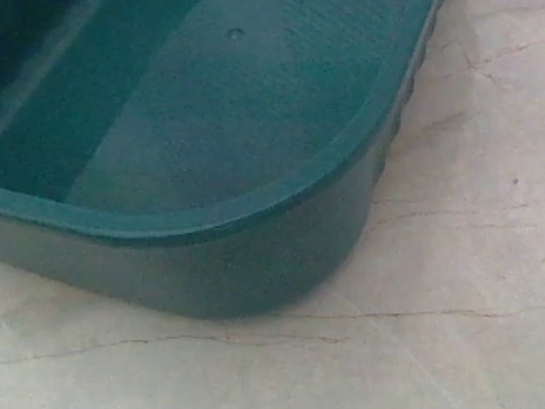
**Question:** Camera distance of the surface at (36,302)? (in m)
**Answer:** 0.195 m, roughly.

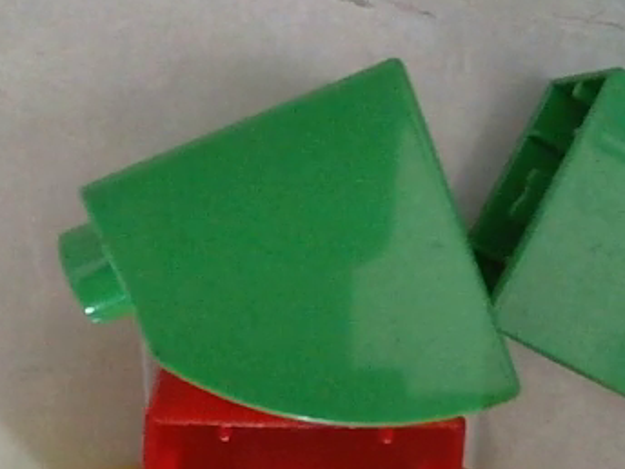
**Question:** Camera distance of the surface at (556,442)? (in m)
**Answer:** 0.099 m, roughly.

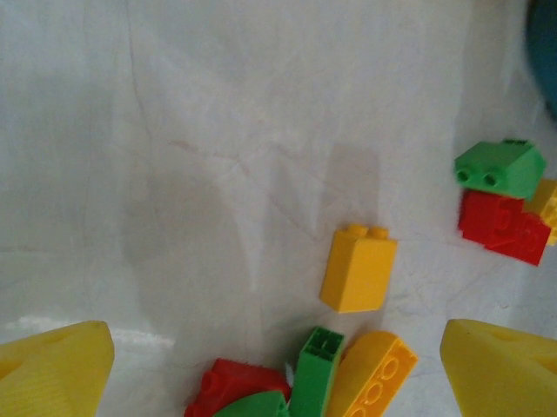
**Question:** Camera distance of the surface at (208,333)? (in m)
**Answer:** 0.148 m, roughly.

